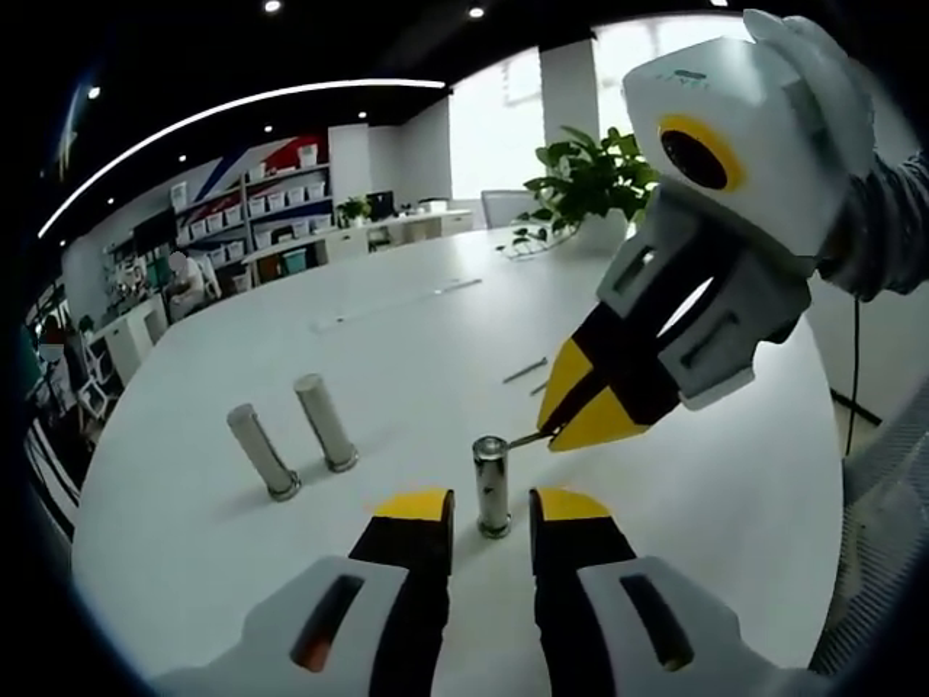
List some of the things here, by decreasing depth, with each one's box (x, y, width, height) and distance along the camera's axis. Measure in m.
white storage bin: [306, 180, 19, 20], 3.722 m
white storage bin: [298, 144, 20, 24], 3.406 m
white storage bin: [226, 241, 19, 20], 3.277 m
white storage bin: [248, 196, 18, 22], 3.206 m
black computer monitor: [367, 192, 29, 29], 3.085 m
green potted plant: [337, 196, 35, 31], 2.701 m
gray office chair: [482, 189, 57, 39], 1.529 m
green potted plant: [514, 126, 144, 127], 0.640 m
silver metal cylinder: [293, 373, 66, 99], 0.152 m
silver metal cylinder: [226, 404, 74, 97], 0.150 m
silver metal cylinder: [472, 436, 39, 103], 0.111 m

